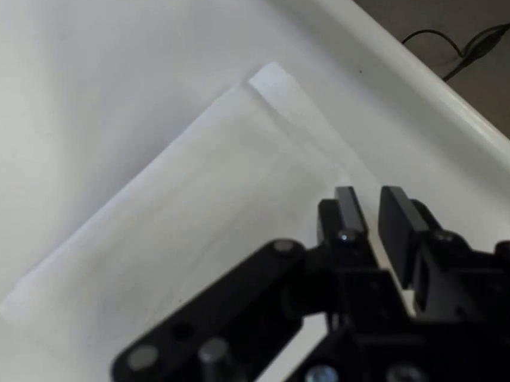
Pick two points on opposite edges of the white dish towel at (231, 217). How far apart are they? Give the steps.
Physical size ≈ 18.1 cm
Opposite edges: (60, 357), (336, 132)
Size in pixels = √((336 − 60)² + (357 − 132)²) = 356 px
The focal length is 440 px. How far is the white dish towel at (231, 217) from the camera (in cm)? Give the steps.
Distance from the camera = focal length × physical size / size in pixels = 440 × 18.1 / 356 = 22.4 cm
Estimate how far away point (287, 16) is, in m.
0.224
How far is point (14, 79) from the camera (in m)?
0.211
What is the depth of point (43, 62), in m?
0.212
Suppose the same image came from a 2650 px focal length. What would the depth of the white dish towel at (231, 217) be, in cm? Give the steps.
Distance from the camera = focal length × physical size / size in pixels = 2650 × 18.1 / 356 = 134.7 cm
